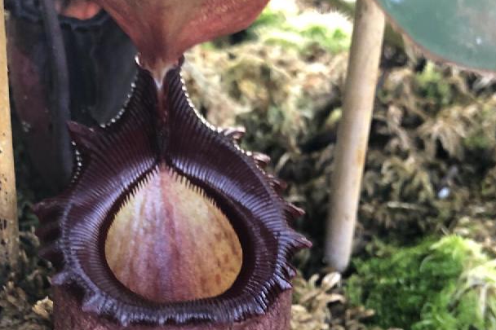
the pitcher mouth seen at (x=203, y=170) measured width ... 6.1 centimetres.
the plant stem seen at (x=51, y=34) to the bamboo stake seen at (x=353, y=131) dist ... 9.8 centimetres.
